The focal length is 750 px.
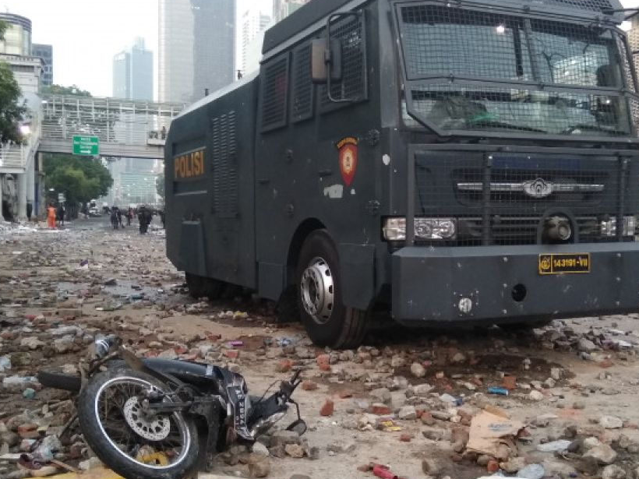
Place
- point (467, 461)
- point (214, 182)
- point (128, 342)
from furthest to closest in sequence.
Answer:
point (214, 182) → point (128, 342) → point (467, 461)

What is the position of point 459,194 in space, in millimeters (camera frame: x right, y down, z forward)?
(1024, -330, 5464)

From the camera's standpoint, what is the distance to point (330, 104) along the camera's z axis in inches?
242

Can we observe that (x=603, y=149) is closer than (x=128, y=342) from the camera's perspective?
Yes

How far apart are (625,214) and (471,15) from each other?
203 centimetres

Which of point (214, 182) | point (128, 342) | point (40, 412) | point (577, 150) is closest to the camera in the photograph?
point (40, 412)

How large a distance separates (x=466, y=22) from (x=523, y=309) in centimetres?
224

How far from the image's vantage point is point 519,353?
6323 millimetres

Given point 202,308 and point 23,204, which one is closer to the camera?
point 202,308

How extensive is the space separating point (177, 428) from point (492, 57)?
378cm

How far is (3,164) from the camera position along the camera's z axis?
56067 mm

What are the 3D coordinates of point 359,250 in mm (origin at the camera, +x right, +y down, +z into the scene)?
(309, 85, 5738)

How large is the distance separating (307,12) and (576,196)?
9.71 ft

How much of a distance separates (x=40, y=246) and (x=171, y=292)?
15.3m

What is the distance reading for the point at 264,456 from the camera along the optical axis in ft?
12.4

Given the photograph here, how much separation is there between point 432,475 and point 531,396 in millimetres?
1713

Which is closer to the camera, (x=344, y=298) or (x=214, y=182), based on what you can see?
(x=344, y=298)

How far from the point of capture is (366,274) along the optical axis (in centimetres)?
564

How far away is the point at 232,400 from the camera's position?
12.0ft

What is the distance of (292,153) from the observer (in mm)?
6942

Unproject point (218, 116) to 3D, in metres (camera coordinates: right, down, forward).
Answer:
(-1.20, -1.46, 8.96)

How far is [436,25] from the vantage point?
18.8ft

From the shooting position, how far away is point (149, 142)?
5557cm
